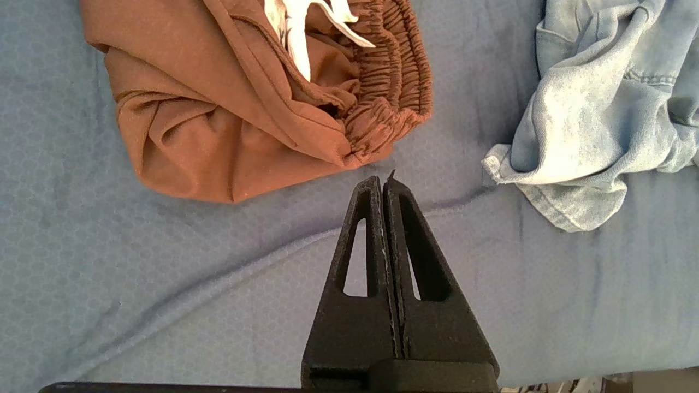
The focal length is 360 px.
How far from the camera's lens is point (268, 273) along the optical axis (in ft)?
0.931

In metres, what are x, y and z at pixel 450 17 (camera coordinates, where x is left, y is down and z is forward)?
(-0.092, -0.166, 0.319)

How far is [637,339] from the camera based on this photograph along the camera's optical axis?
400 mm

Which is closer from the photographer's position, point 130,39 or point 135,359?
point 130,39

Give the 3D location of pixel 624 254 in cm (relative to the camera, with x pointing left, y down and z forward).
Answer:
(-30.3, 5.9, 38.5)

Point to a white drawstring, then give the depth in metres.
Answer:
(298, 31), 0.227 metres

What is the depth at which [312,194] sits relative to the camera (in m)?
0.298

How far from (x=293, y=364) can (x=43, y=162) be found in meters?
0.231

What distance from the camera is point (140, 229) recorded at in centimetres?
24.9

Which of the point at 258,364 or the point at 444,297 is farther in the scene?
the point at 258,364

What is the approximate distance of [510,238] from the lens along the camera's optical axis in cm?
35.9

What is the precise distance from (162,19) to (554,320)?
41.8 centimetres

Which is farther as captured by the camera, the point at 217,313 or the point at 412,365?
the point at 217,313

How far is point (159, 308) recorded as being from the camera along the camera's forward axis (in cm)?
25.2

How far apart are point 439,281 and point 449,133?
0.258 m

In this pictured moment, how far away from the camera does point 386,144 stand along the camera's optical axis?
0.248m

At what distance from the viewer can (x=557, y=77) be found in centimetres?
29.7

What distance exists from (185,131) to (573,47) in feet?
1.132
